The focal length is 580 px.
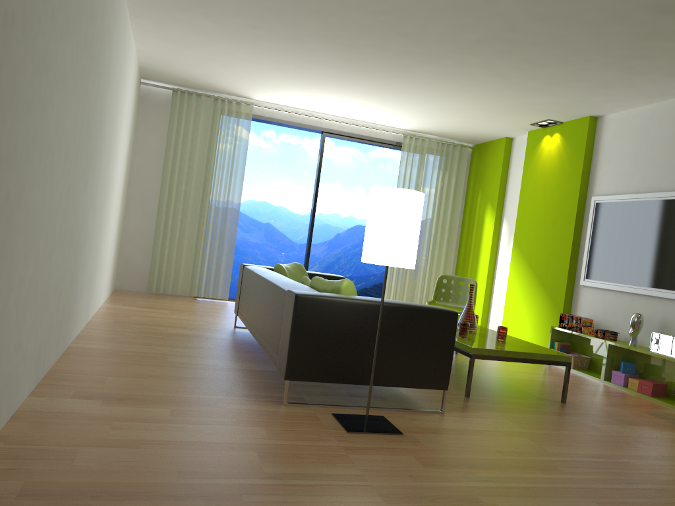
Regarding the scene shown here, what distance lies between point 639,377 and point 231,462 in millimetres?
4269

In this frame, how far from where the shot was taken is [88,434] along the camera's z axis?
2.43 m

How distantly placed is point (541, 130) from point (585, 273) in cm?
191

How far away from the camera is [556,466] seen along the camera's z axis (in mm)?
2812

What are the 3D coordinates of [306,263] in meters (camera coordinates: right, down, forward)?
(-0.43, 0.14, 8.02)

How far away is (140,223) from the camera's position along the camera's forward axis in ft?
24.1

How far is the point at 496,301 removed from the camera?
7.67m

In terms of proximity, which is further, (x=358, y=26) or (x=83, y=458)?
(x=358, y=26)

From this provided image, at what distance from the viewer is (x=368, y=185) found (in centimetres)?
1429

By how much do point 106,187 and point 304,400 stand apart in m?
2.78

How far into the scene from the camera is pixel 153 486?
2035 millimetres

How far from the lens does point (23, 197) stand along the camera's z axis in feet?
7.36

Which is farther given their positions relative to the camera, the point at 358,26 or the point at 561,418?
the point at 358,26

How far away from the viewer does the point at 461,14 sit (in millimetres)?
4087

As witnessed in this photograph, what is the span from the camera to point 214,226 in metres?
7.52

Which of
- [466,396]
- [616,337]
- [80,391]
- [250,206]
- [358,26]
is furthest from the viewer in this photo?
[250,206]

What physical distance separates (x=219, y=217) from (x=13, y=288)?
207 inches

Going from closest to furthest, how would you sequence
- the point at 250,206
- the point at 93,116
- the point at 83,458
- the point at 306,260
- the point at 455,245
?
the point at 83,458 → the point at 93,116 → the point at 306,260 → the point at 455,245 → the point at 250,206

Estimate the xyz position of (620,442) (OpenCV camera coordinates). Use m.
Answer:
(1.64, 1.10, 3.39)

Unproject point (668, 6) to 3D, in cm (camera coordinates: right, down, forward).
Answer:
(203, -151, 359)

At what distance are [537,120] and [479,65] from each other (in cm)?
193

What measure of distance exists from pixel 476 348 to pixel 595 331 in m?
2.14

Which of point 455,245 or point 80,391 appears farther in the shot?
point 455,245
